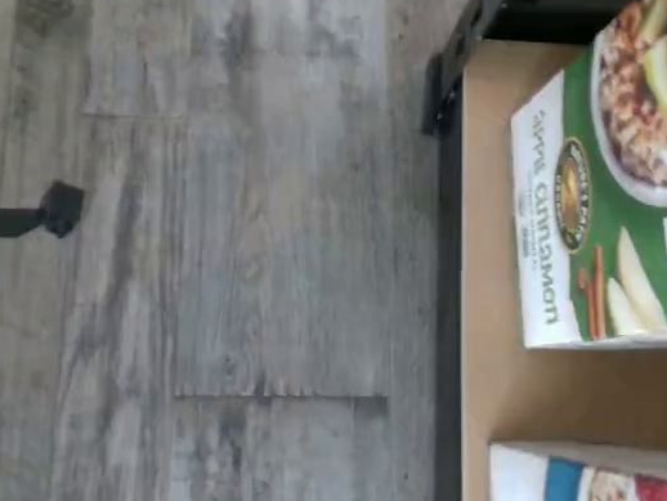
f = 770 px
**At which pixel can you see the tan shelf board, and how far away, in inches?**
(486, 410), 15.9 in

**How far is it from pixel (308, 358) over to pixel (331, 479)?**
2.9 in

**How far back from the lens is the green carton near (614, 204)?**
The camera is 11.8 in from the green carton near (614, 204).

